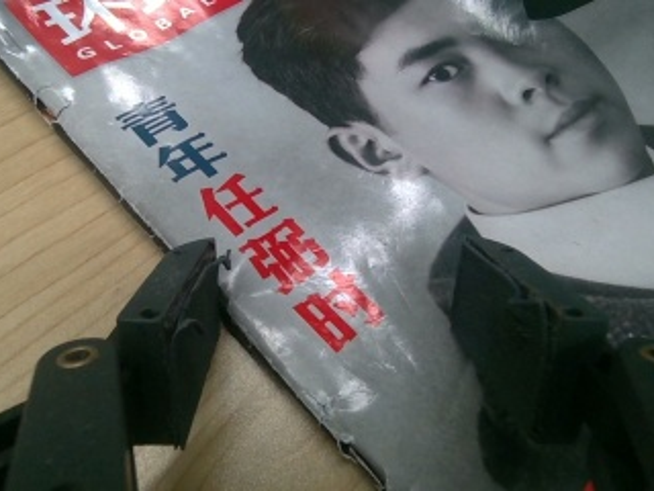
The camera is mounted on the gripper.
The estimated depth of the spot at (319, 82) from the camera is 0.146 m.
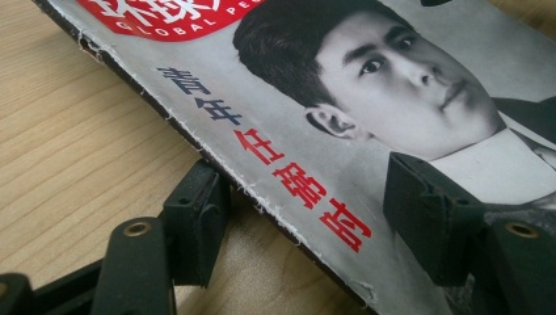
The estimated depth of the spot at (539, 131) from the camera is 0.136 m.
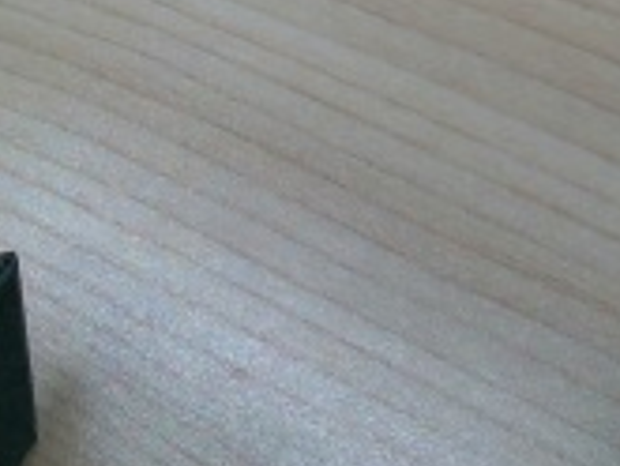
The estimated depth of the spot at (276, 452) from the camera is 0.098 m.
